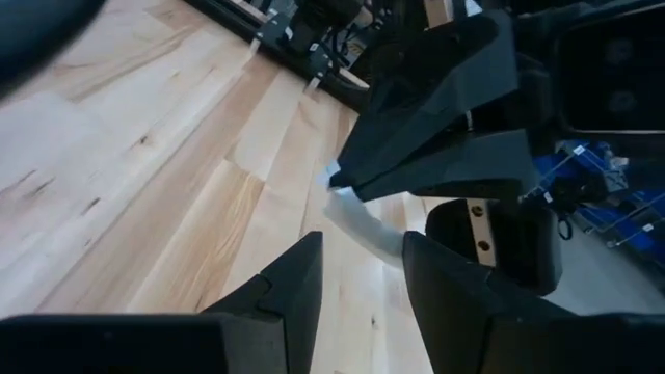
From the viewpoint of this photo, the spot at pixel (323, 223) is 318 mm away.
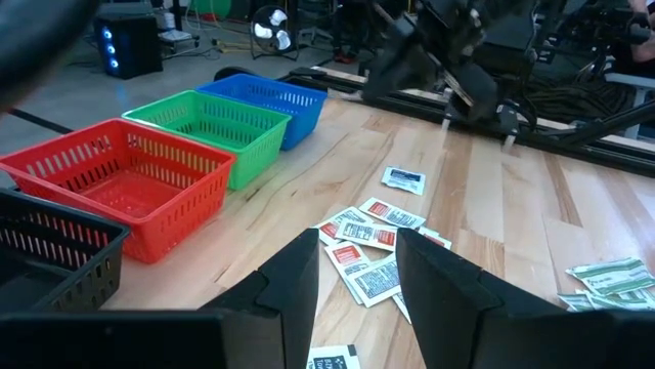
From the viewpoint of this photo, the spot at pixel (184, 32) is 3864 mm away.
